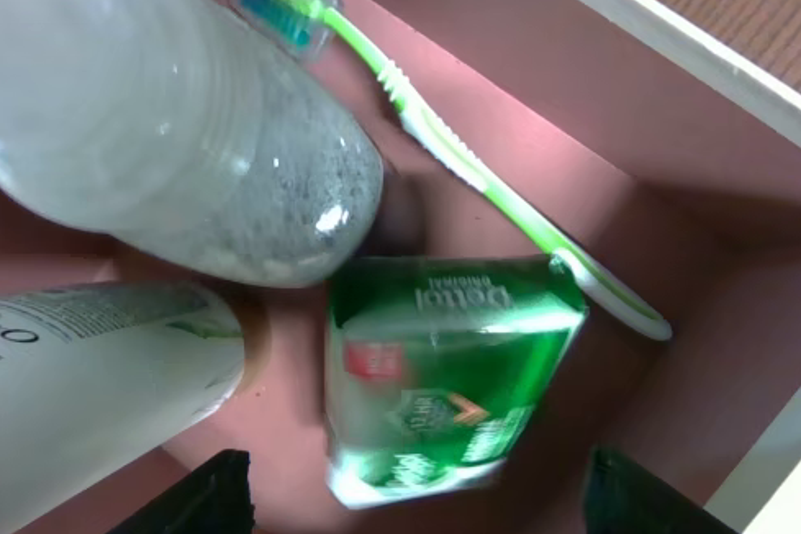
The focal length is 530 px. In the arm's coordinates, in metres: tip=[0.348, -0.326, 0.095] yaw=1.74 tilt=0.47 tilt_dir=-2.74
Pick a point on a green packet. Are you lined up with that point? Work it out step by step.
Green packet: pixel (454, 330)
Where the gripper would land: (434, 380)
Error right in the image ≈ 0.008 m
Error up in the image ≈ 0.024 m
Image right, in the arm's axes = (cos(yaw), sin(yaw)) = (cos(1.74), sin(1.74)) = (-0.168, 0.986)
Image up, in the arm's axes = (-sin(yaw), cos(yaw)) = (-0.986, -0.168)
Move = error right * image right + error up * image up = 0.008 * (-0.168, 0.986) + 0.024 * (-0.986, -0.168) = (-0.025, 0.004) m
New position = tip + move = (0.348, -0.326) + (-0.025, 0.004) = (0.323, -0.322) m
Distance to move = sqrt((-0.025)^2 + 0.004^2) = 0.025 m
Lined up (within 0.02 m)? 0.025 >= 0.02, so no
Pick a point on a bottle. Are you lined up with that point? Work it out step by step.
Bottle: pixel (133, 113)
Where the gripper would land: (434, 380)
Error right in the image ≈ -0.036 m
Error up in the image ≈ 0.058 m
Image right, in the arm's axes = (cos(yaw), sin(yaw)) = (cos(1.74), sin(1.74)) = (-0.168, 0.986)
Image up, in the arm's axes = (-sin(yaw), cos(yaw)) = (-0.986, -0.168)
Move = error right * image right + error up * image up = -0.036 * (-0.168, 0.986) + 0.058 * (-0.986, -0.168) = (-0.051, -0.045) m
New position = tip + move = (0.348, -0.326) + (-0.051, -0.045) = (0.297, -0.371) m
Distance to move = sqrt((-0.051)^2 + (-0.045)^2) = 0.068 m
Lined up (within 0.02 m)? 0.068 >= 0.02, so no
